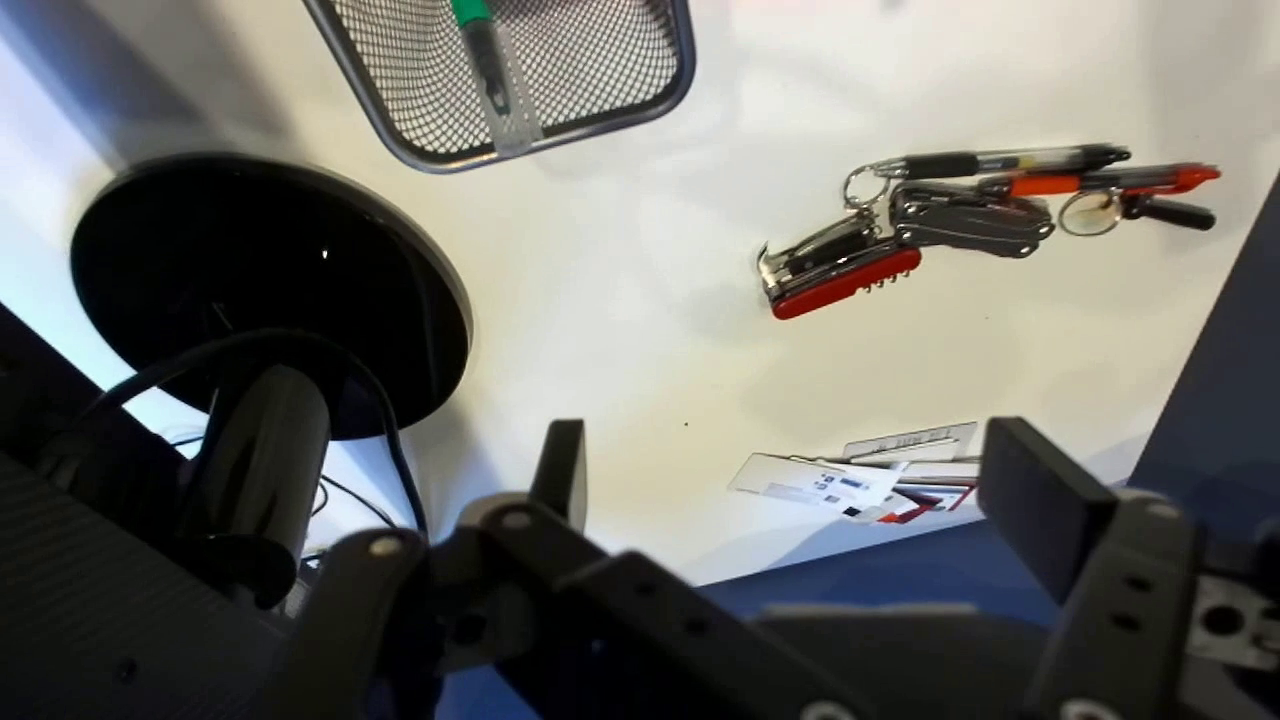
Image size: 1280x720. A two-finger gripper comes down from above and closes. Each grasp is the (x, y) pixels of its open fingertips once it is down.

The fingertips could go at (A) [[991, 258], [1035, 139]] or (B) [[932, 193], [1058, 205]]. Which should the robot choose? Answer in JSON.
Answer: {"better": "A", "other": "too_narrow"}

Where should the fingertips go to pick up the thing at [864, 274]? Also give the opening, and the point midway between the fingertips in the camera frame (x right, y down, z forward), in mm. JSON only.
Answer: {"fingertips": [[941, 252], [1041, 135]], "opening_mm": 79, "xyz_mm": [188, -91, 402]}

